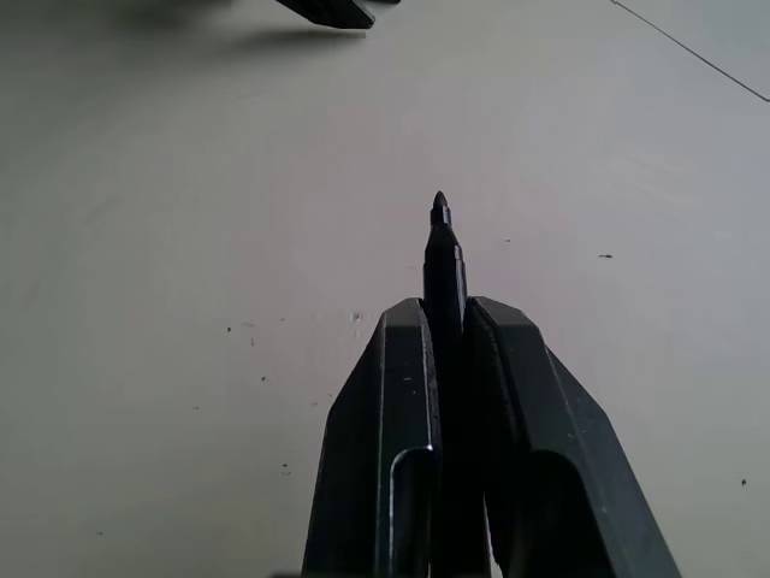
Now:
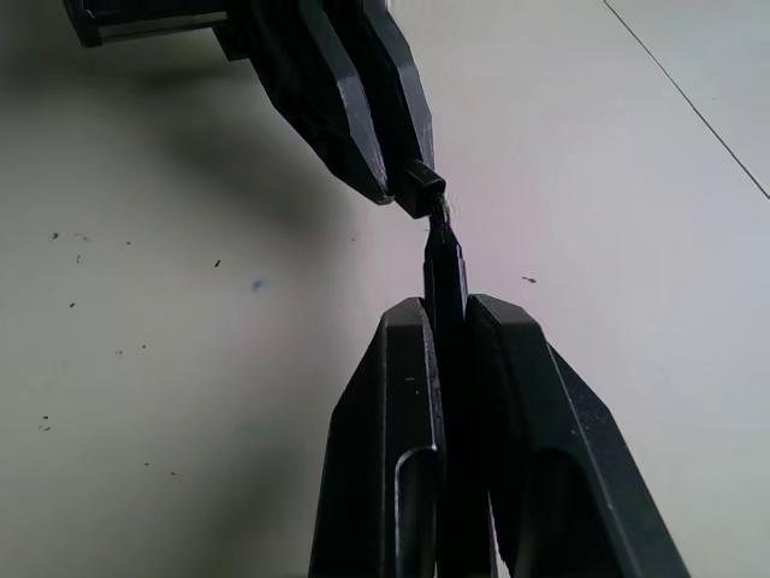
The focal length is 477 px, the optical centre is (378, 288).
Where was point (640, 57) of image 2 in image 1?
out of view
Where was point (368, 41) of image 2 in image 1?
moved
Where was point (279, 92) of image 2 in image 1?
moved
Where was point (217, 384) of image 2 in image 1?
hidden
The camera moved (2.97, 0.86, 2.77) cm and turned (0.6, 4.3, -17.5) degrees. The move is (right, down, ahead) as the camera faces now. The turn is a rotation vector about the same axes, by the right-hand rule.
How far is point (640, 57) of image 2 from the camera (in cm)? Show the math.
In image 1: out of view, so can't triangulate
Depth by eye ≈ 25.6 cm
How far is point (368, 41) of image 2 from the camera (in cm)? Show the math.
In image 1: it moved, so can't triangulate
Depth by eye ≈ 13.1 cm
